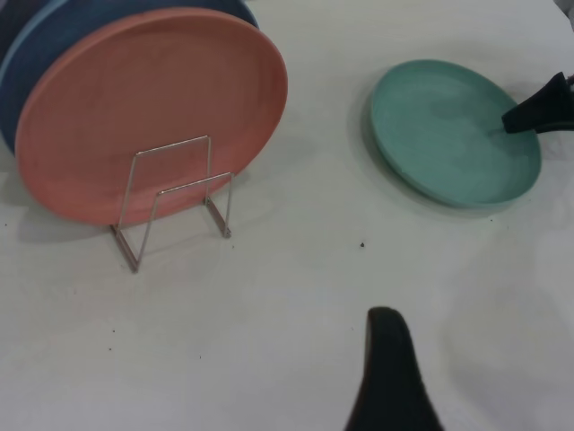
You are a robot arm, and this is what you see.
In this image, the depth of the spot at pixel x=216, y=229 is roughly 47.8 centimetres.
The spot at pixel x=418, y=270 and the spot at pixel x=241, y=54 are 25.4 centimetres apart.
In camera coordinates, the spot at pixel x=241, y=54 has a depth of 39.3 centimetres.
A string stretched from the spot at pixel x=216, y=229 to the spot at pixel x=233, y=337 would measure 9.7 centimetres.
